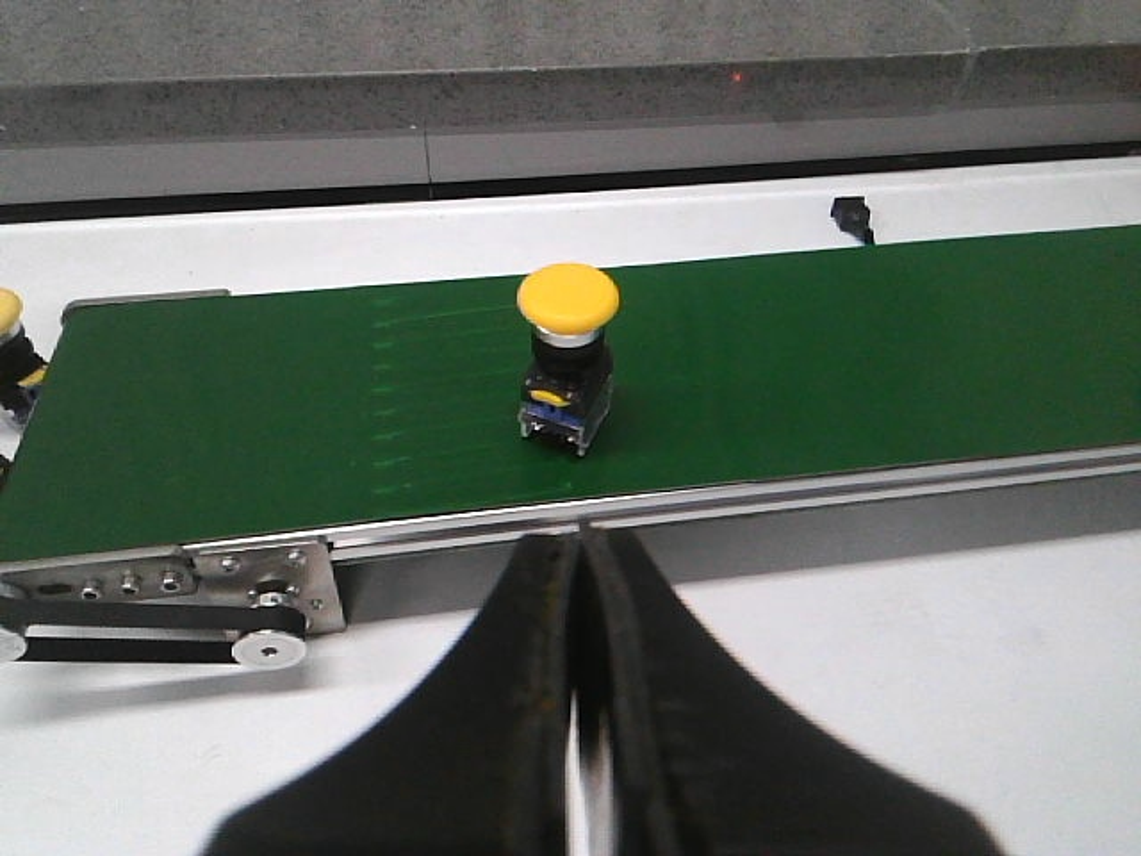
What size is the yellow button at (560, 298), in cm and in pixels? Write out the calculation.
Physical size ≈ 3.7 cm
Endpoints: (517, 298), (617, 298)
Apparent size = 617 − 517 = 100 px
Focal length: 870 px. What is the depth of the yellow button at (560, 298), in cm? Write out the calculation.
Distance = focal length × physical size ÷ apparent size = 870 × 3.7 ÷ 100 = 32.2 cm
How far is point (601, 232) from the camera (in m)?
0.60
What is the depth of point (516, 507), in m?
0.35
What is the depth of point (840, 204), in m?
0.61
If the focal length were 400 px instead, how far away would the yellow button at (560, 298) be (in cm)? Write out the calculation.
Distance = focal length × physical size ÷ apparent size = 400 × 3.7 ÷ 100 = 14.8 cm
